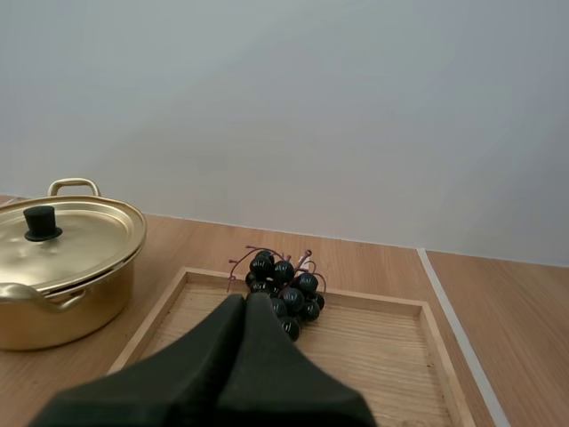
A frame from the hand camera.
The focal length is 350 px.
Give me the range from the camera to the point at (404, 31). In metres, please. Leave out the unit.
0.376
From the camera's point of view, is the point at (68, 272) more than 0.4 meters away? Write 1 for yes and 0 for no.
0
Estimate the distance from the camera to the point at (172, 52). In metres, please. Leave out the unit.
0.413
